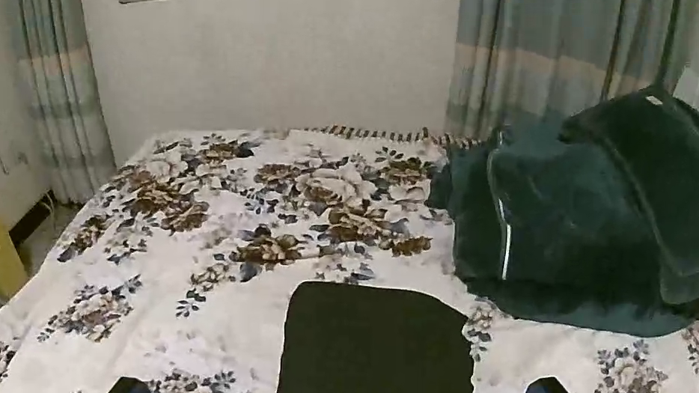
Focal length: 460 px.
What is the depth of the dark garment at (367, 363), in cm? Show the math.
Actual span ≈ 27.7 cm
Opposite edges: (283, 353), (471, 377)
Apparent span = √((471 - 283)² + (377 - 353)²) = 190 px
Distance from the camera = focal length · actual span / apparent span = 460 · 27.7 / 190 = 67.1 cm
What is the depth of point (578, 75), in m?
1.34
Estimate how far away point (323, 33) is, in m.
1.46
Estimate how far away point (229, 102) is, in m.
1.64
